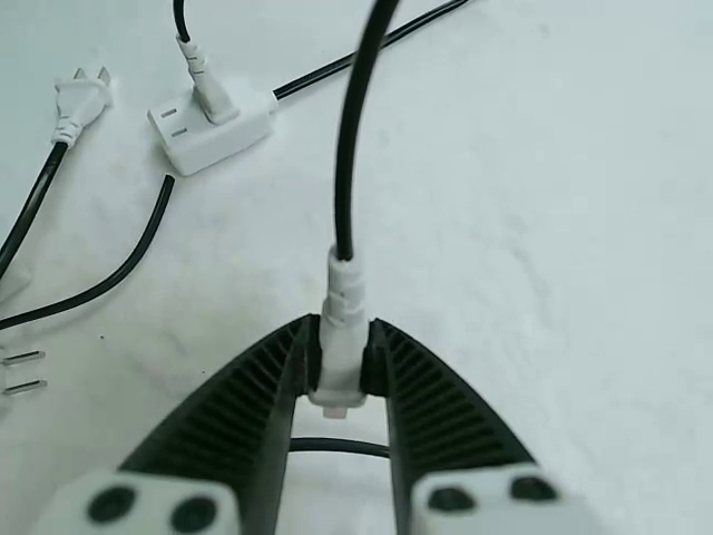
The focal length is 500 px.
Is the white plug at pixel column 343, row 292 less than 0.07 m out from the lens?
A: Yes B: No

B

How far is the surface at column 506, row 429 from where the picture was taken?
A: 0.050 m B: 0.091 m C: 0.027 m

B

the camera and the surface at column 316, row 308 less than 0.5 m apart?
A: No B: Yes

B

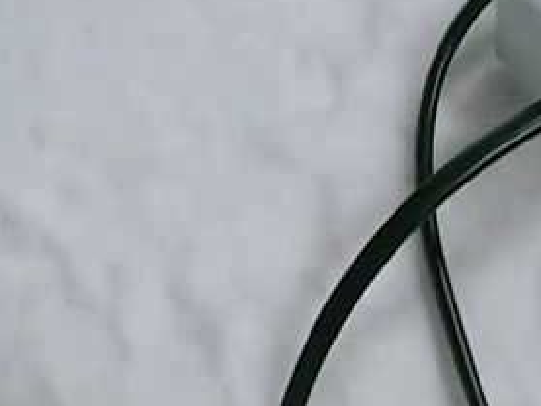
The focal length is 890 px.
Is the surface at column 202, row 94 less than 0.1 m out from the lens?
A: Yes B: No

B

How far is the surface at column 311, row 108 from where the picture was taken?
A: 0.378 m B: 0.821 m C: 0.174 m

C

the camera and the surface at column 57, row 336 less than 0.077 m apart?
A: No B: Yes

A

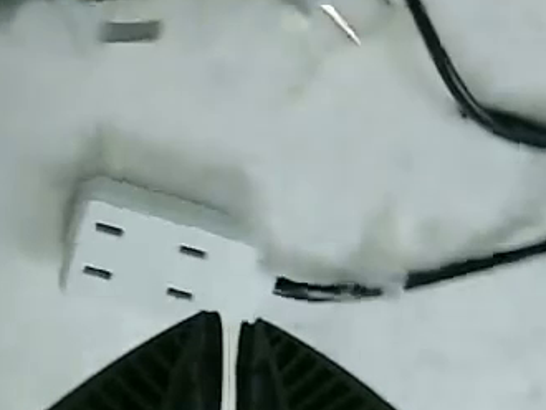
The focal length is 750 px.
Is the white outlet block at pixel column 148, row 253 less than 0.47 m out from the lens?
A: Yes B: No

A

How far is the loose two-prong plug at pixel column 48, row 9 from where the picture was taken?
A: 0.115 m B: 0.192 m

B

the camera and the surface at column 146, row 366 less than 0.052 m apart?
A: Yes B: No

B

